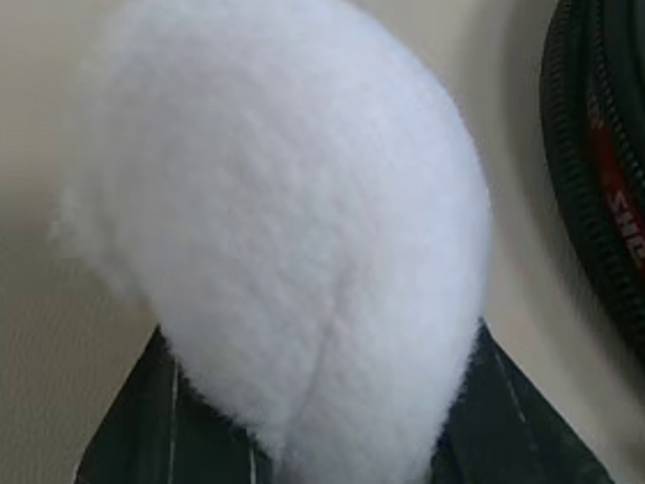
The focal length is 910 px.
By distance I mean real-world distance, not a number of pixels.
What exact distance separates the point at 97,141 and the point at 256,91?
1.5 cm

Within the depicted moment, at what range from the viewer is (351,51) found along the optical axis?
0.066m

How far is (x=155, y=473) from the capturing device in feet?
0.200

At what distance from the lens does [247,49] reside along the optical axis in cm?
6.4

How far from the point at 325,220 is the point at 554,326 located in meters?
0.080

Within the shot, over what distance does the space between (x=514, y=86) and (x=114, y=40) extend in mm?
98

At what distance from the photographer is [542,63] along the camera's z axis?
15.7 centimetres

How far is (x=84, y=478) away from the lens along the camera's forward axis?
6.0cm

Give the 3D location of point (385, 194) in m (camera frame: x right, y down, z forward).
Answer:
(0.004, -0.003, 0.063)

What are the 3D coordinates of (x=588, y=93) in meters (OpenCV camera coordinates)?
(0.041, -0.023, 0.147)

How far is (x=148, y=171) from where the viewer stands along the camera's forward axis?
6.6 cm

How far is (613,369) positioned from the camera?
0.134 metres

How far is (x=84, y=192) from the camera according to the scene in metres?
0.071

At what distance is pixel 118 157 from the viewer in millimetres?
68

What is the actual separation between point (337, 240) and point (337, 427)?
13mm

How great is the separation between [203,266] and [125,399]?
0.040 ft

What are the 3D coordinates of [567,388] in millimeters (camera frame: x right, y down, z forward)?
(33, 20, 130)
